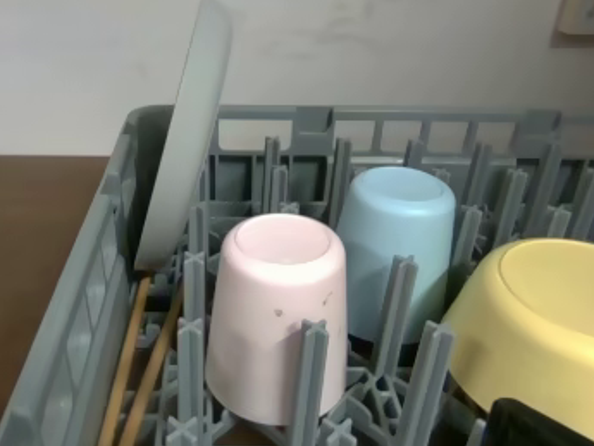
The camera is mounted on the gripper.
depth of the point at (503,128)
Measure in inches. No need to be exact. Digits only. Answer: 21
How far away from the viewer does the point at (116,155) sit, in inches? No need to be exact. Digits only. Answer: 14
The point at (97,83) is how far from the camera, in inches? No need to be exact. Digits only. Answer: 22
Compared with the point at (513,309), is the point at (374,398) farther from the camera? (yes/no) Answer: Yes.
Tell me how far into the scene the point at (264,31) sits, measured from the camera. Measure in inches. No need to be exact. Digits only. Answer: 22
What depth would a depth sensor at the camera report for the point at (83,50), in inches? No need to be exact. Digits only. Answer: 22
